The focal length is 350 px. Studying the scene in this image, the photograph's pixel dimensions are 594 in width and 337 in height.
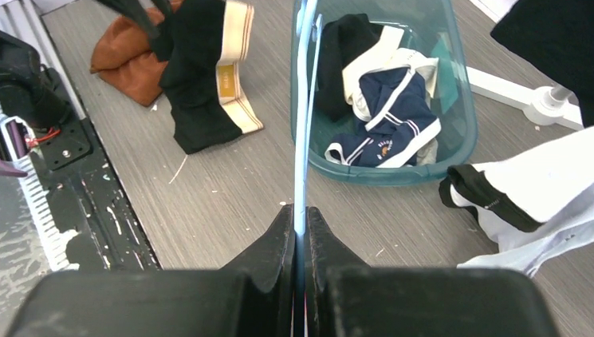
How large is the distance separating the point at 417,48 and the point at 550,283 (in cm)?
41.4

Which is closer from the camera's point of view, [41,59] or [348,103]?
[348,103]

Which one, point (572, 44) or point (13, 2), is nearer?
point (572, 44)

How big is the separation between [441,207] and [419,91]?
173 mm

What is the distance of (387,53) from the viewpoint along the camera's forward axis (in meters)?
0.568

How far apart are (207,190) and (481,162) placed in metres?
0.422

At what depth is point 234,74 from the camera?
20.77 inches

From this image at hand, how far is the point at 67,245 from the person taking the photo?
50.0 cm

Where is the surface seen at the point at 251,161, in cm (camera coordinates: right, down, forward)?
(-7.0, -1.1, 54.1)

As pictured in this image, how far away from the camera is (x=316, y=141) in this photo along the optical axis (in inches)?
21.19

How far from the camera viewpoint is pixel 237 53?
1.612 ft

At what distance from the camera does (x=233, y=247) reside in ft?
1.613

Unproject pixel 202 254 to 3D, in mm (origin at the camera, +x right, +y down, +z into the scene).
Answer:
(-134, 121, 490)

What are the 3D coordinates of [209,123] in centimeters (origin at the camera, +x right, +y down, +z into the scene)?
(-13.7, -7.0, 54.4)

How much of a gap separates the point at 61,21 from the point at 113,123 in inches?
10.94

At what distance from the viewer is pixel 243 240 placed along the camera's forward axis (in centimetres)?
49.4

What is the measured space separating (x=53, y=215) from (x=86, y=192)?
0.175ft

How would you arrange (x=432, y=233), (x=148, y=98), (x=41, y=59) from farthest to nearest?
(x=41, y=59) > (x=148, y=98) > (x=432, y=233)

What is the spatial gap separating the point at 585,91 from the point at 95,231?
59.4cm

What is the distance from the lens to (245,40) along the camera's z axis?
490 millimetres

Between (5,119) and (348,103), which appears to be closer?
(348,103)

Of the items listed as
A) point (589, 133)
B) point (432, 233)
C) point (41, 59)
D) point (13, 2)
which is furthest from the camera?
point (13, 2)

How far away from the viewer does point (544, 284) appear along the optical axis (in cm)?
45.0
